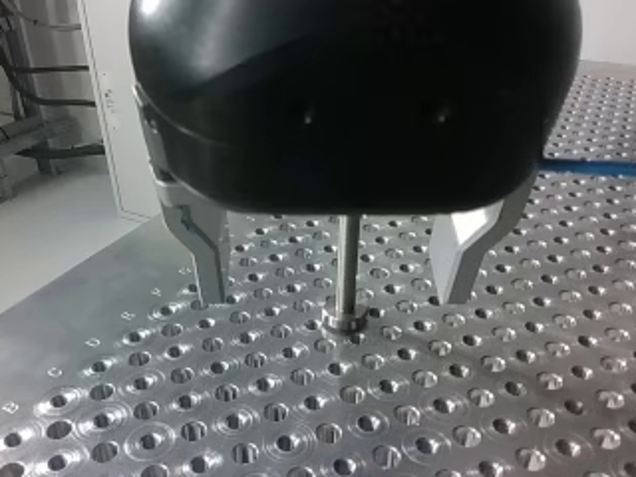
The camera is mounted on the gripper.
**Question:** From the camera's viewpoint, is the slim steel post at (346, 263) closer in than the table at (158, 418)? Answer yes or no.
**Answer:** no

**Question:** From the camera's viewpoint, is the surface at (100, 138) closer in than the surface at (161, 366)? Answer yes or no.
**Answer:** no

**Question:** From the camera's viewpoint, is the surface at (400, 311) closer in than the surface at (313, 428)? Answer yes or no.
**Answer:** no

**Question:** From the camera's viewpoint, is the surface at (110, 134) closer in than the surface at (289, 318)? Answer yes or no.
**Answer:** no

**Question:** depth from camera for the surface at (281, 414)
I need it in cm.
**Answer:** 20.7

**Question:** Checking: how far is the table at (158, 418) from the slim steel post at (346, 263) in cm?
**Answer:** 9.1

